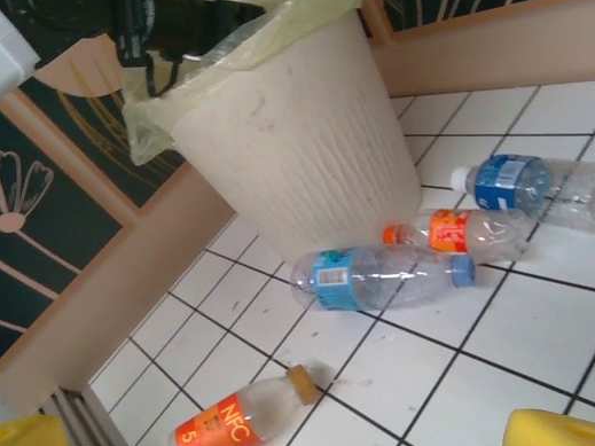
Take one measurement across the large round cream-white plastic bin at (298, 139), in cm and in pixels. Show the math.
Physical size ≈ 21.1 cm
Opposite edges: (226, 199), (392, 111)
Apparent size = sqrt((392 - 226)^2 + (199 - 111)^2) = 188 px
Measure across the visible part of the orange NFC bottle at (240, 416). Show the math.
Physical size ≈ 5.4 cm
Opposite edges: (229, 397), (257, 444)
Apparent size = sqrt((257 - 229)^2 + (444 - 397)^2) = 55 px
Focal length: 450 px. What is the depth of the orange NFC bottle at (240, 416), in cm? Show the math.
Distance from the camera = focal length * physical size / apparent size = 450 * 5.4 / 55 = 44.2 cm
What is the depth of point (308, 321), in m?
0.556
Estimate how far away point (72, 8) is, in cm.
33.3
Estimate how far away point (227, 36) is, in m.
0.429
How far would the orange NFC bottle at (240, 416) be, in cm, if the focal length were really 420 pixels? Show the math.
Distance from the camera = focal length * physical size / apparent size = 420 * 5.4 / 55 = 41.2 cm
